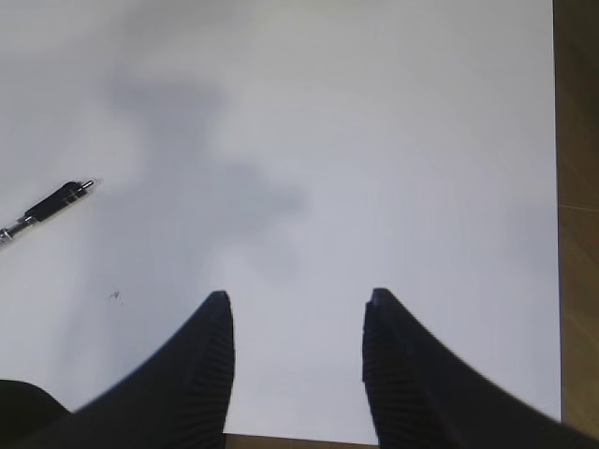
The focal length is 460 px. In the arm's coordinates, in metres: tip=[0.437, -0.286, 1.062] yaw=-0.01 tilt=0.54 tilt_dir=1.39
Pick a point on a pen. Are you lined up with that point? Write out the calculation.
Pen: pixel (73, 191)
Spot straight below the gripper: (257, 271)
Offset right in the image ~ -0.152 m
Offset up in the image ~ 0.068 m
Image right, in the arm's axes = (cos(yaw), sin(yaw)) = (cos(-0.01), sin(-0.01)) = (1.000, -0.010)
Image up, in the arm's axes = (-sin(yaw), cos(yaw)) = (0.010, 1.000)
Move = offset right * image right + offset up * image up = -0.152 * (1.000, -0.010) + 0.068 * (0.010, 1.000) = (-0.151, 0.070) m
Goal = tip + move = (0.437, -0.286) + (-0.151, 0.070) = (0.286, -0.216) m
Length of the move = sqrt((-0.151)**2 + 0.070**2) = 0.166 m
Lined up (within 0.02 m)? 0.166 >= 0.02, so no
